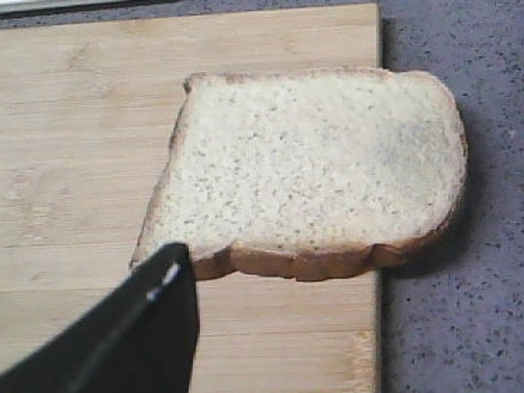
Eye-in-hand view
side shift to align with the bread = left by 0.024 m
the wooden cutting board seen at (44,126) depth along approach from the fingertips = 0.243 m
the wooden cutting board left/right of gripper = left
